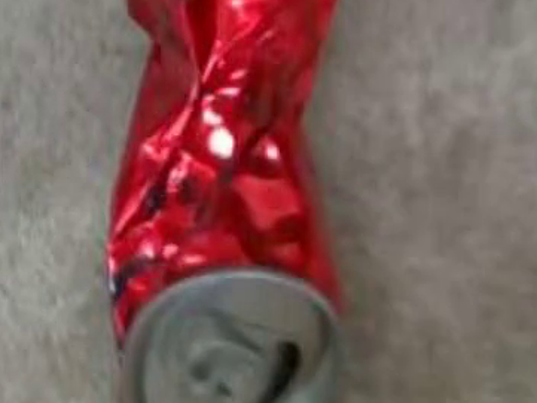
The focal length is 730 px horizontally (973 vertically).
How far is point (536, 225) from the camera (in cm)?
19.7
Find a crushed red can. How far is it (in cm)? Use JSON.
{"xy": [225, 290], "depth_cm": 17.6}
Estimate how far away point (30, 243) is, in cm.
23.8
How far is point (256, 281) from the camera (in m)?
0.18
